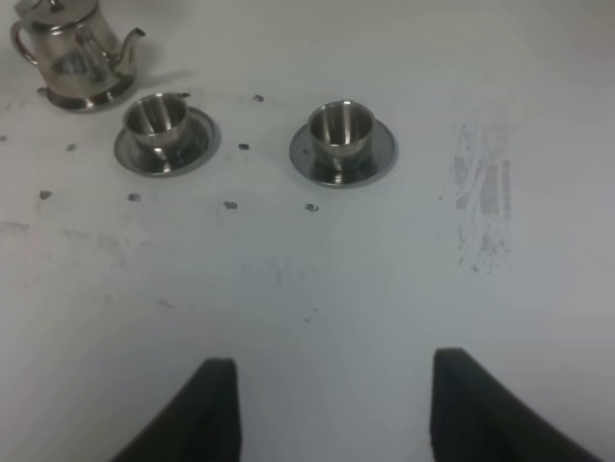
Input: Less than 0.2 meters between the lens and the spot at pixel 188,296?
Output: No
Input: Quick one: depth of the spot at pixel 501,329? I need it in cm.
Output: Roughly 40 centimeters
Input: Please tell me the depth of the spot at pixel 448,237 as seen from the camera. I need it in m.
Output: Roughly 0.46 meters
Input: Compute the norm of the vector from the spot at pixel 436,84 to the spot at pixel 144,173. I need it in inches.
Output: Roughly 12 inches
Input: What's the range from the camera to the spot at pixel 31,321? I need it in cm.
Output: Roughly 44 centimeters
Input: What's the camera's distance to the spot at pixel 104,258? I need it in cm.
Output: Roughly 47 centimeters
